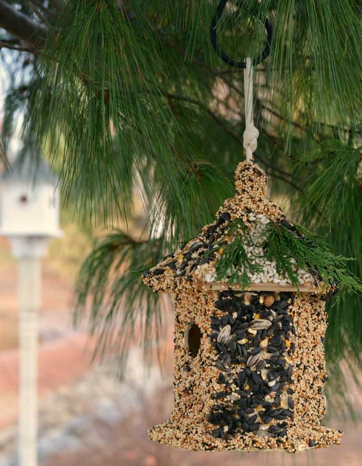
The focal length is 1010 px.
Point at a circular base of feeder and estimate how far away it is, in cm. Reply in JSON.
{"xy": [241, 440], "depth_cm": 76.9}
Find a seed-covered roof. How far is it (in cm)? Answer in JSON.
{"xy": [246, 247], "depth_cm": 76.3}
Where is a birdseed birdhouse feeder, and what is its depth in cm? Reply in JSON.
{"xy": [247, 330], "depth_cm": 78.8}
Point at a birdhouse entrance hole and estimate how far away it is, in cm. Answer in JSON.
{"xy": [193, 339], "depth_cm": 87.1}
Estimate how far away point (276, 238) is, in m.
0.764
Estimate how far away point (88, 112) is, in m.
0.803
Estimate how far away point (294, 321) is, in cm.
79.5
